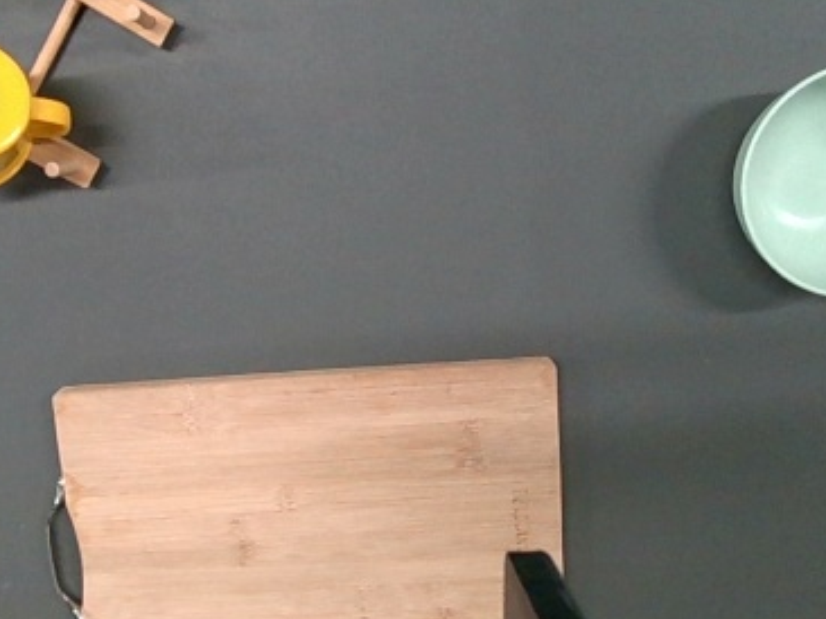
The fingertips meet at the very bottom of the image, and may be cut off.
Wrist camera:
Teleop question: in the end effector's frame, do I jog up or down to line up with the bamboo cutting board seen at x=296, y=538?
down
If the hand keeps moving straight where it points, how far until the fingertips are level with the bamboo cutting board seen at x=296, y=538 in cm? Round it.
41 cm
